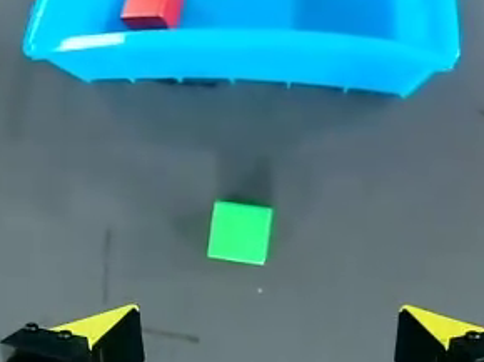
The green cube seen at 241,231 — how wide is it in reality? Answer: 31 mm
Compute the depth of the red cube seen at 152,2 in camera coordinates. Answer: 185 mm
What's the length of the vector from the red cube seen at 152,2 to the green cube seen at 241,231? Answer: 148 mm
